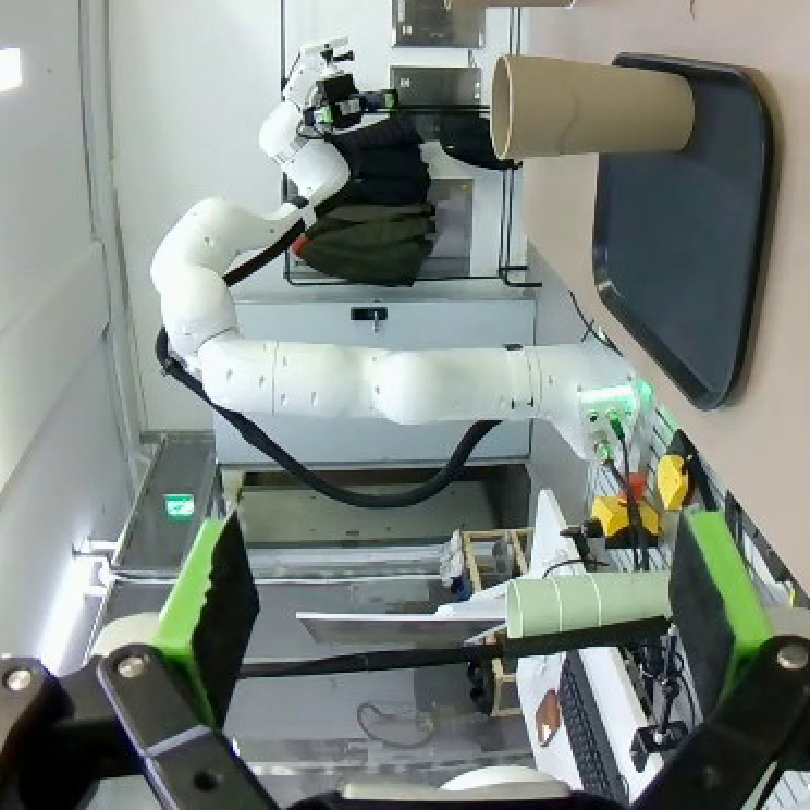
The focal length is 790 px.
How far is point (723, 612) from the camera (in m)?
0.103
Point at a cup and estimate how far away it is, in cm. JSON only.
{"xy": [556, 107], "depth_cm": 58.7}
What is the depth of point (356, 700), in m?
3.343
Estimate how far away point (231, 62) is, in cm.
412.2
